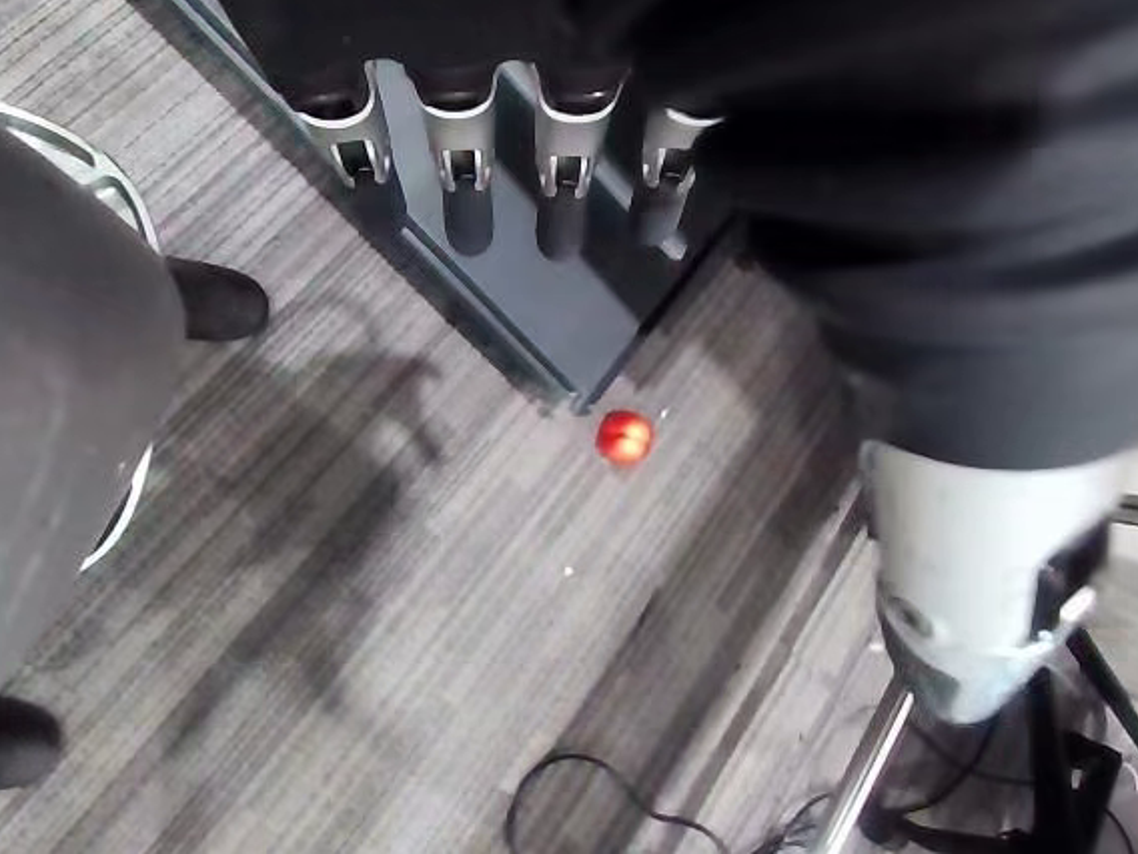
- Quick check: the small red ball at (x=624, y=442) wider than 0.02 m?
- yes
